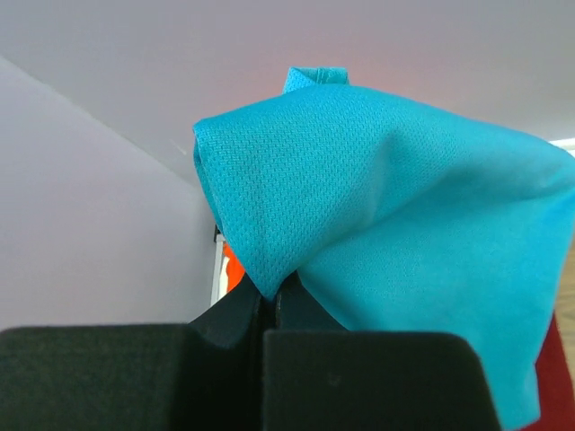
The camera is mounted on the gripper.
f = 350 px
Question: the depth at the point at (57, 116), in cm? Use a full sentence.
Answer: The estimated depth of the point at (57, 116) from the camera is 31.1 centimeters.

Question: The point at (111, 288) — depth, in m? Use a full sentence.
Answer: Relative to the camera, the point at (111, 288) sits at a depth of 0.348 meters.

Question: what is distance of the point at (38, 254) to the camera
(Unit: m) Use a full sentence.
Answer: The distance from the camera to the point at (38, 254) is 0.284 meters.

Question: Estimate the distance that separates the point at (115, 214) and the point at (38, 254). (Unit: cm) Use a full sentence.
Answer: From the point at (115, 214) to the point at (38, 254) it is 8.8 centimeters.

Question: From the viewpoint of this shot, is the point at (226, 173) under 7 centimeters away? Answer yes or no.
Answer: No.

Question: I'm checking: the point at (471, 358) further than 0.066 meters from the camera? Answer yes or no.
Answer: No.

